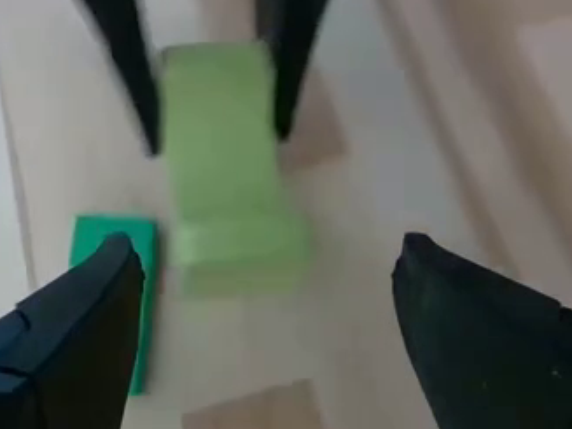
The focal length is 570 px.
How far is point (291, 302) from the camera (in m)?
0.206
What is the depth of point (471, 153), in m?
0.225
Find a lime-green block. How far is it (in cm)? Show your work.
Pixel: (240, 233)
Edge pixels: (169, 173), (277, 164)
Span in pixels = sqrt((277 - 169)^2 + (173 - 164)^2) = 108 px
Physical span: about 2.9 cm
Distance = focal length * physical span / span in pixels = 570 * 2.9 / 108 = 15.3 cm
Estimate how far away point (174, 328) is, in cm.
20.3
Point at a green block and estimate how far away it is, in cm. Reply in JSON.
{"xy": [144, 225], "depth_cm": 20.9}
